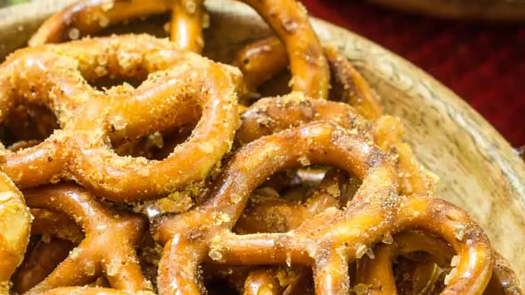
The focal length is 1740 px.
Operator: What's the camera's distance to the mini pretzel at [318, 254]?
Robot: Depth: 241 millimeters.
